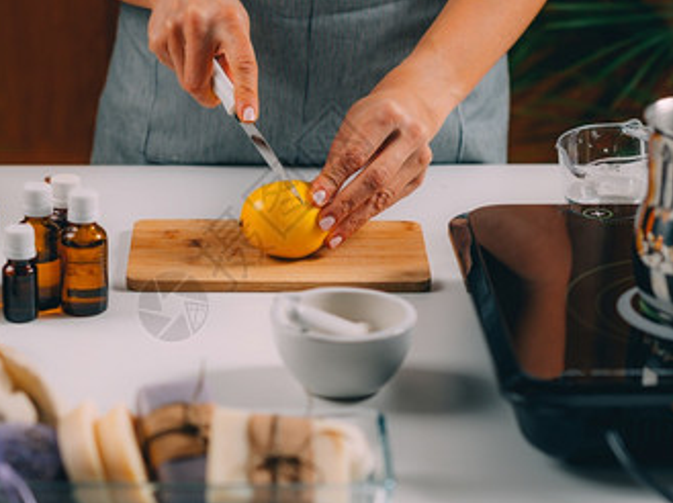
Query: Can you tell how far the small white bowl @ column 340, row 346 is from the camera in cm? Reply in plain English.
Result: Approximately 127 cm.
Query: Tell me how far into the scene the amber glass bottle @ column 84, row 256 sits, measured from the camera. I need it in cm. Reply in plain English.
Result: Depth: 145 cm.
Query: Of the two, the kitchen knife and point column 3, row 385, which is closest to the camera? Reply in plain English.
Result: The closer one is point column 3, row 385.
